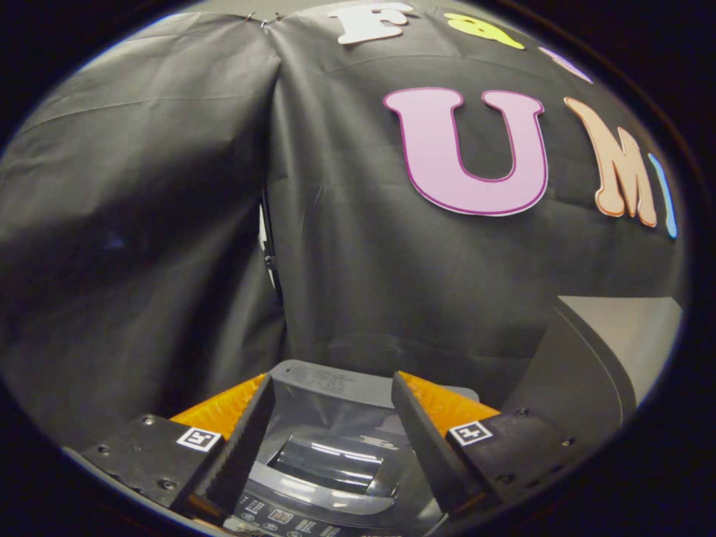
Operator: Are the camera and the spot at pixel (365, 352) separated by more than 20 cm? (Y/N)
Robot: Y
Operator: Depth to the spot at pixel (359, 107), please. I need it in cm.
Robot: 21.3 cm
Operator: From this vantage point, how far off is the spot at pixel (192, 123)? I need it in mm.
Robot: 220 mm
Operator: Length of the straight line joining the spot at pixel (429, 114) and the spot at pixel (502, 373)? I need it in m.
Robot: 0.341 m
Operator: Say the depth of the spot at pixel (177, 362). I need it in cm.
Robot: 26.5 cm
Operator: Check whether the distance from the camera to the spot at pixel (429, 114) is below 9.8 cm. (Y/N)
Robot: N
